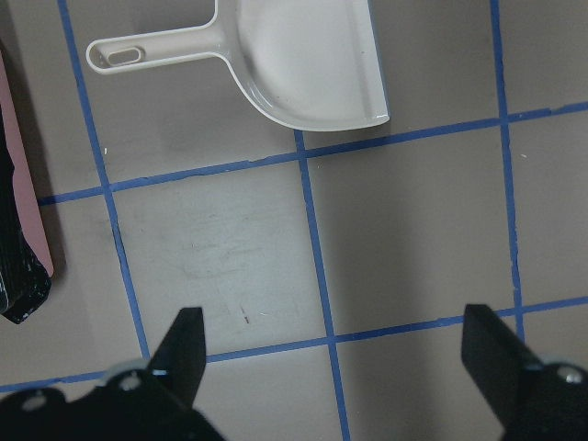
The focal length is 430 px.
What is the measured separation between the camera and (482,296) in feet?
1.751

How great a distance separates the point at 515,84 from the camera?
492 millimetres

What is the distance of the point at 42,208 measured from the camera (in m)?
0.524

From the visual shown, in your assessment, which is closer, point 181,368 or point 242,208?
point 181,368

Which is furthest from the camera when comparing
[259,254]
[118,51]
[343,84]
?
[259,254]

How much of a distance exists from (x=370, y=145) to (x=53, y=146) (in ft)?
1.237

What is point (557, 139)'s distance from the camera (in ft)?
1.645

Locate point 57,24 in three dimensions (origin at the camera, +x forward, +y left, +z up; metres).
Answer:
(0.489, 0.279, 0.223)

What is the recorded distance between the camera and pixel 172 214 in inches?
20.59

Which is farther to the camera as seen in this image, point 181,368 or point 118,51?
point 118,51

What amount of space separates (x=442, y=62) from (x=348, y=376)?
400mm

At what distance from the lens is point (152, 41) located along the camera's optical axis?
0.444 metres

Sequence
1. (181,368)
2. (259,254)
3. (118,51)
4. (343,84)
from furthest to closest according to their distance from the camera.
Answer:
1. (259,254)
2. (343,84)
3. (118,51)
4. (181,368)

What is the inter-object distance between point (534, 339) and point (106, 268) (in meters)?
0.546

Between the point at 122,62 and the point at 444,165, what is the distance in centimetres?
37.8

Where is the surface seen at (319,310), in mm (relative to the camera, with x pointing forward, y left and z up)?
(540, -22, -116)

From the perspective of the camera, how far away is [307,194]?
20.35 inches

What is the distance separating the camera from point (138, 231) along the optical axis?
1.729 feet

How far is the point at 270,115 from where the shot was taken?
0.484m

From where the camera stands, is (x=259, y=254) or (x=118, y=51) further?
(x=259, y=254)

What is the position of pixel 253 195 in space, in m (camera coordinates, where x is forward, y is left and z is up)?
(0.518, 0.058, 0.029)

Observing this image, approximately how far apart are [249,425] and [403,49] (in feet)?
1.668

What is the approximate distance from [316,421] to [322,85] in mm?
425
